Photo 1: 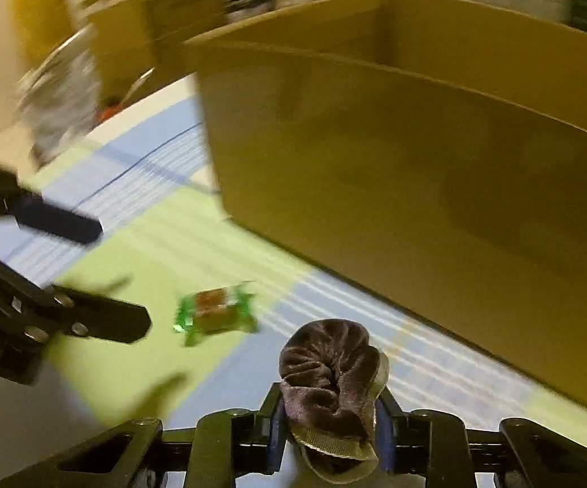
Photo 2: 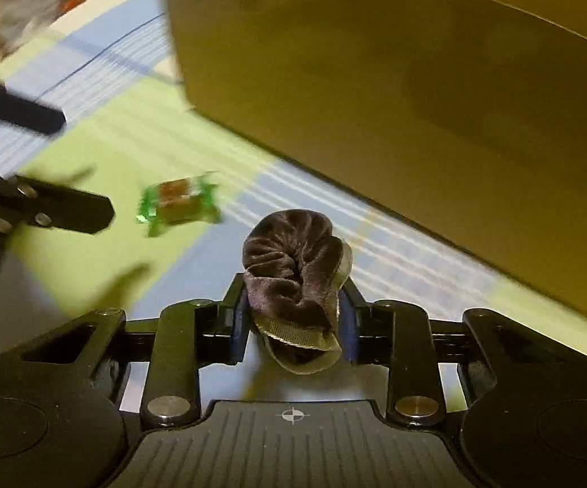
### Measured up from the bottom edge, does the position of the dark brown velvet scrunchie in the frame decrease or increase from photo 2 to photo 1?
Decrease.

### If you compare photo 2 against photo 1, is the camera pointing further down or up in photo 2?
Down.

